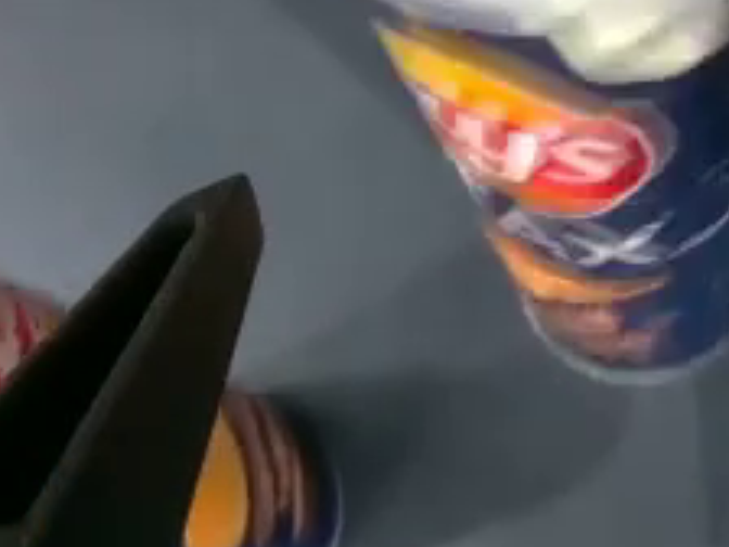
camera range to the spot at pixel (14,83): 36.1 centimeters.
nearest pick (the spot at pixel (216,157), the spot at pixel (541,395)): The spot at pixel (541,395).
more remote of the spot at pixel (606,340) and the spot at pixel (662,444): The spot at pixel (662,444).
the spot at pixel (375,483) distance from viewpoint: 28.8 centimeters.
the spot at pixel (14,83)–the spot at pixel (662,444) distance: 23.1 centimeters.
the spot at pixel (398,366) distance from lens: 29.6 centimeters.
